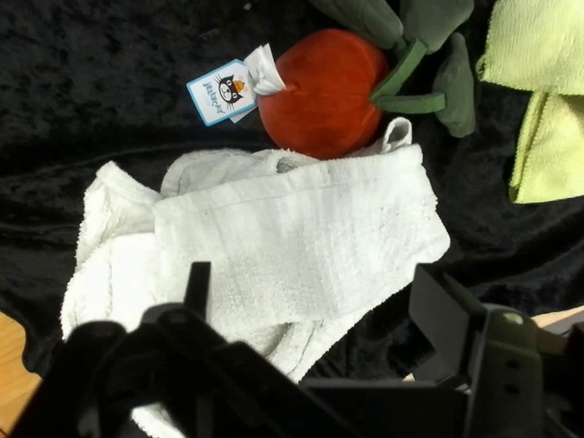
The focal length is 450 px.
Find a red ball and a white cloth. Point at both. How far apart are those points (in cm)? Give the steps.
Red ball: at (319, 114), depth ≈ 25.0 cm
White cloth: at (311, 230), depth ≈ 26.6 cm
Gap in the image plane ≈ 6.5 cm
Depth gap = 26.6 - 25.0 = 1.6 cm
Distance = √(gap in the image plane² + depth gap²) = √(6.5² + 1.6²) = 6.7 cm
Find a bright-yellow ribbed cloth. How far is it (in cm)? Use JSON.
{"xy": [549, 58], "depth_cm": 28.2}
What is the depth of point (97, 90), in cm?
31.0
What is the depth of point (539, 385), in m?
0.09
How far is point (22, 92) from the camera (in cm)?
31.0
